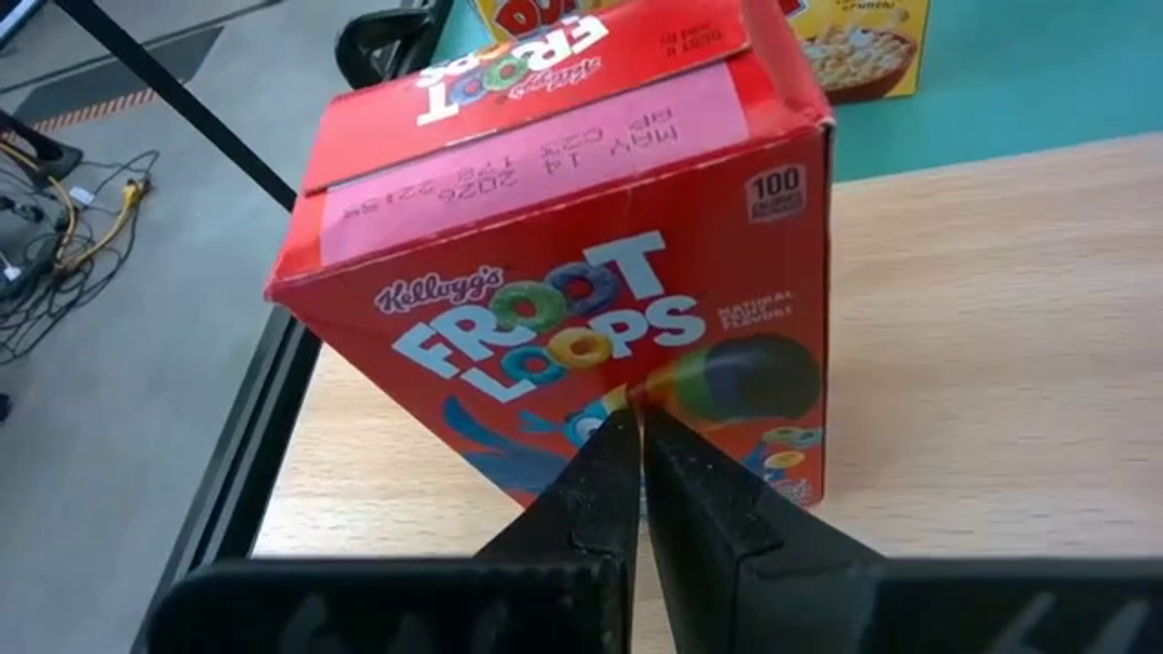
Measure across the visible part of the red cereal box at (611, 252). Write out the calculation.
Real size ≈ 7.4 cm
Endpoints: (282, 252), (827, 252)
Apparent size = 827 - 282 = 545 px
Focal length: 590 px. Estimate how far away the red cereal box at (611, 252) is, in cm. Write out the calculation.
Distance from the camera = focal length × real size / apparent size = 590 × 7.4 / 545 = 8.0 cm
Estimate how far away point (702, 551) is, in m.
0.068
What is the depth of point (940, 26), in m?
0.285
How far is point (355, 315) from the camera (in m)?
0.083
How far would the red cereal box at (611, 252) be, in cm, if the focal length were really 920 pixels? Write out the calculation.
Distance from the camera = focal length × real size / apparent size = 920 × 7.4 / 545 = 12.5 cm
